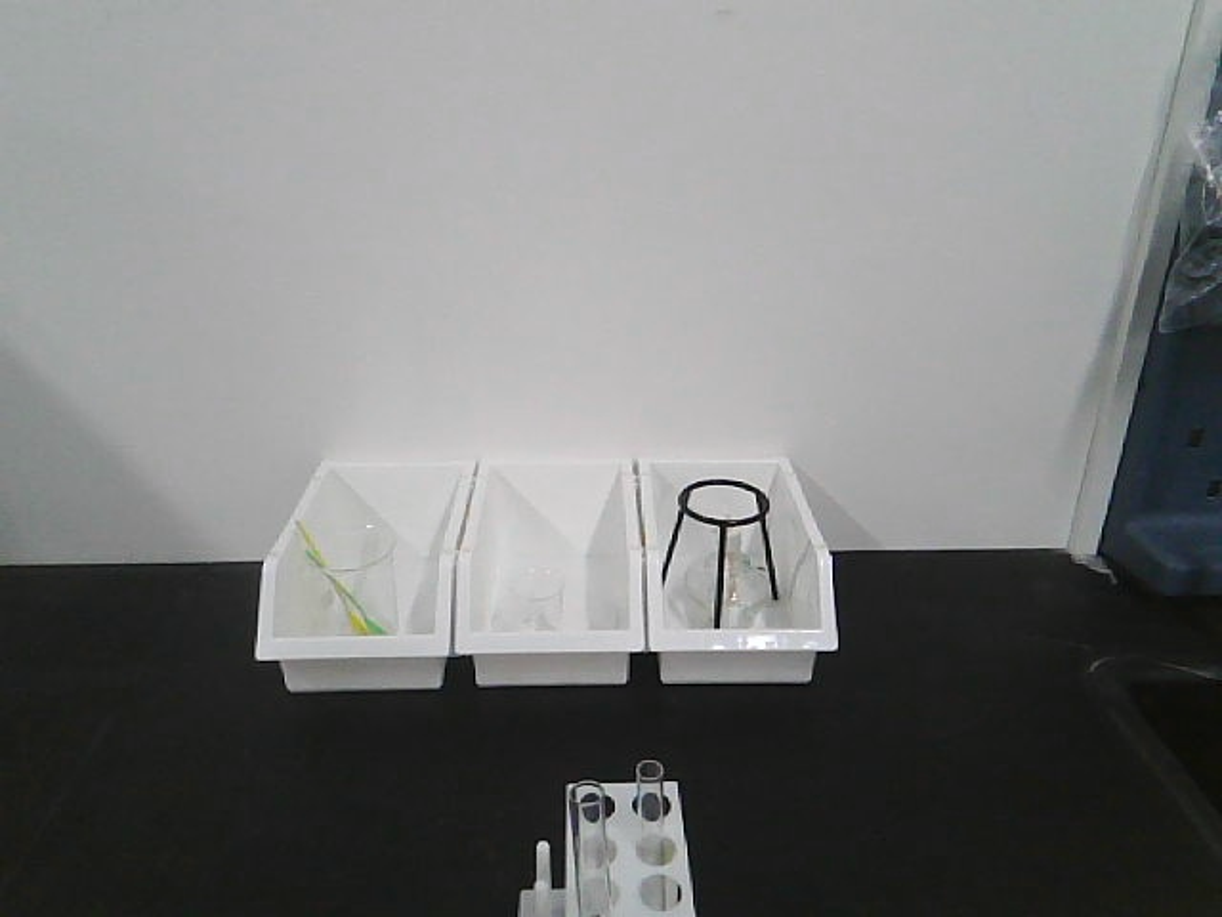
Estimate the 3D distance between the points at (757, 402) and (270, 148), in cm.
50.5
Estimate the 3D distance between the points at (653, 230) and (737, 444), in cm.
23.1
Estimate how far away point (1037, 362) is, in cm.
93.1
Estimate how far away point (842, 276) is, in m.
0.879
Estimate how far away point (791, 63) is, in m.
0.806
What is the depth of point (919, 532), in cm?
100.0
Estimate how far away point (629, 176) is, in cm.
84.0
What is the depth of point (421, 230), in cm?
85.4
